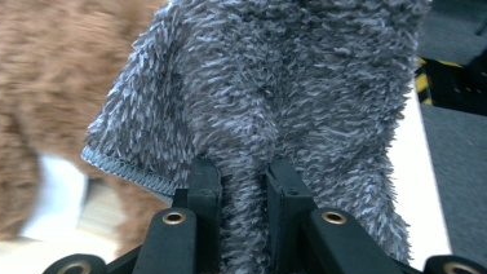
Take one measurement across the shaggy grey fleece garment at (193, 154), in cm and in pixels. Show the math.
Physical span ~ 11.4 cm
Opposite edges: (83, 154), (385, 154)
Apparent span = 385 - 83 = 302 px
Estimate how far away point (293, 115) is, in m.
0.11
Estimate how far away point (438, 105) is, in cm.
118.3
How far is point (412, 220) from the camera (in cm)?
22.2
